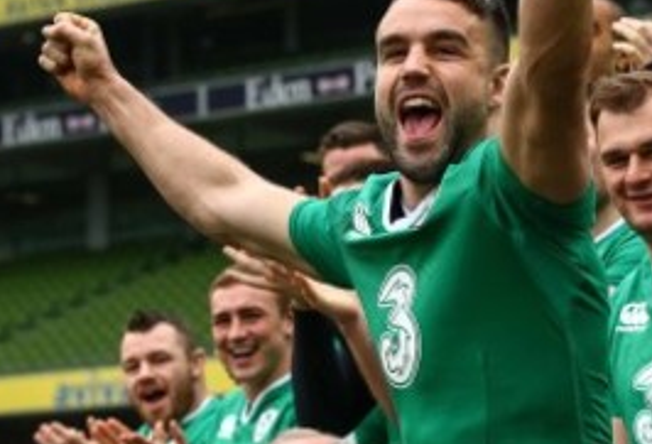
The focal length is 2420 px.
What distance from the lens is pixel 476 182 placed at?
4215mm

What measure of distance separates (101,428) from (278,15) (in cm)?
2336

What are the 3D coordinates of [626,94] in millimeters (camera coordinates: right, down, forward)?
(630, -268, 5057)

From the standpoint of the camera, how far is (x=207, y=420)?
27.0 ft

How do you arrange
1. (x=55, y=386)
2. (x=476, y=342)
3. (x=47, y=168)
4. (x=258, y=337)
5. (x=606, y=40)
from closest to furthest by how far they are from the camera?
(x=476, y=342) → (x=606, y=40) → (x=258, y=337) → (x=55, y=386) → (x=47, y=168)

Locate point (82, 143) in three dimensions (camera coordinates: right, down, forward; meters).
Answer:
(-2.93, -0.94, 29.31)

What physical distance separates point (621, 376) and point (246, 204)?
3.19 feet

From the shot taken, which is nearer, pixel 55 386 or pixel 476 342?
pixel 476 342

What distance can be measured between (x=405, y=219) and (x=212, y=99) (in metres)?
23.2

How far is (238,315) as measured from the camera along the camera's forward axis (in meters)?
7.50

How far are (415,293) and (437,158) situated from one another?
0.81 ft

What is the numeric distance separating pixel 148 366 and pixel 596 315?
4.00 m

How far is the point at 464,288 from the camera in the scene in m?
4.25

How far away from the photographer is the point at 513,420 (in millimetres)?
4237

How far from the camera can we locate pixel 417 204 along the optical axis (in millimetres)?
4373

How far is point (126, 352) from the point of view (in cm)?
821

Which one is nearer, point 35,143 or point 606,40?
point 606,40

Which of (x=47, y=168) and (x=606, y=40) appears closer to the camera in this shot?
(x=606, y=40)

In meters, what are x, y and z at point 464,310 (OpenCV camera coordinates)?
(0.24, 0.16, 4.25)

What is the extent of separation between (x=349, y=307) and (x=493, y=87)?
4.47 ft

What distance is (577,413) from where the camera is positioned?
428 cm

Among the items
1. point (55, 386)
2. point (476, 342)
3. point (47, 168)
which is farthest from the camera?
point (47, 168)

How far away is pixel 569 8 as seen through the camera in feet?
12.5
